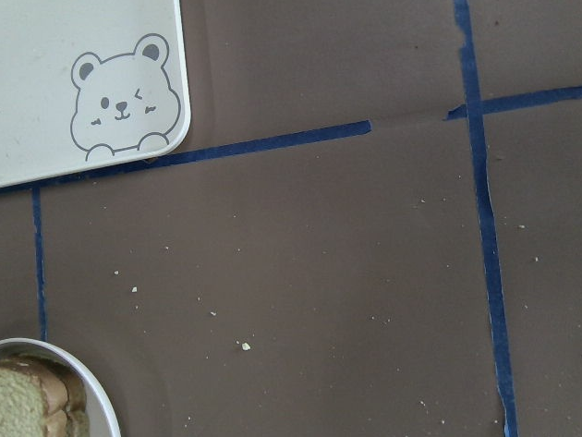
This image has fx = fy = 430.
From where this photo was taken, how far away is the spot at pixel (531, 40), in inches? 11.4 inches
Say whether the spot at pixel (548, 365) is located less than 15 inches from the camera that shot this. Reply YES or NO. YES
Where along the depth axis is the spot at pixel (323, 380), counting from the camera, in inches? 12.9 inches
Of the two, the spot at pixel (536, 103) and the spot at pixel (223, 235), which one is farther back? The spot at pixel (223, 235)
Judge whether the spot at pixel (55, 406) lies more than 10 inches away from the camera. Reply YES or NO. YES
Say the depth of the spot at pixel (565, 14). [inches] 11.2 inches
